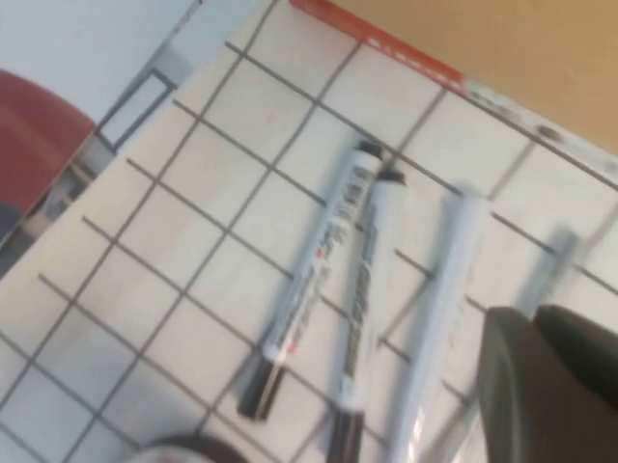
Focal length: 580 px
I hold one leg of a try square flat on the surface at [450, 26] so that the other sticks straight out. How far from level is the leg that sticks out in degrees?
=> 89 degrees
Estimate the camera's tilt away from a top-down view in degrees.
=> 11 degrees
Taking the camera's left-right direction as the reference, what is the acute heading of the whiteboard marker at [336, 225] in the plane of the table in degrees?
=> 65 degrees
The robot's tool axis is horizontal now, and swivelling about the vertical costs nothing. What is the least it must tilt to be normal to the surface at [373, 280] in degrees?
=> 84 degrees
